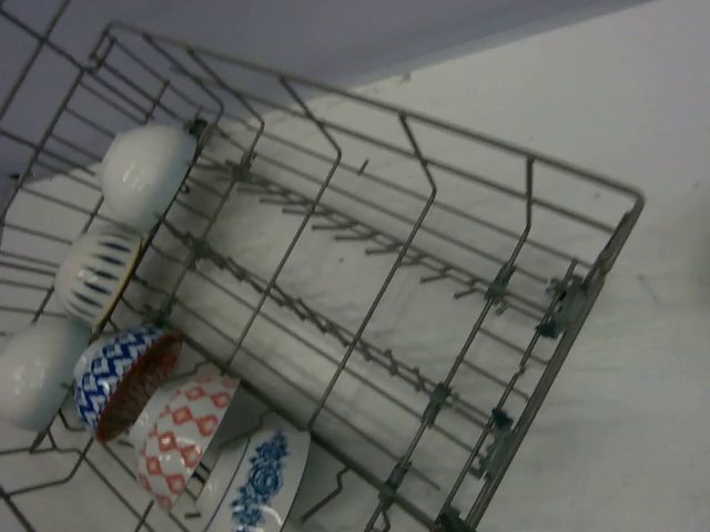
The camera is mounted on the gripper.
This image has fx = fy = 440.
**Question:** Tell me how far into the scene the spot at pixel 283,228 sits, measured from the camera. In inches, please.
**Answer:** 15.9

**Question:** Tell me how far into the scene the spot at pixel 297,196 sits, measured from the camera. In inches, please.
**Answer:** 15.9

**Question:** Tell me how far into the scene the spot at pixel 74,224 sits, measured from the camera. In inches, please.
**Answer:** 20.6

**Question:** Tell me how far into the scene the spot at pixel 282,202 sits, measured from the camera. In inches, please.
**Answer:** 16.0

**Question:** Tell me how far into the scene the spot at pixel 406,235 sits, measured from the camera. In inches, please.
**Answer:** 14.3

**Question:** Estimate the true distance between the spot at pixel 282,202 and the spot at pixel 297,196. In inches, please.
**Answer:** 0.6

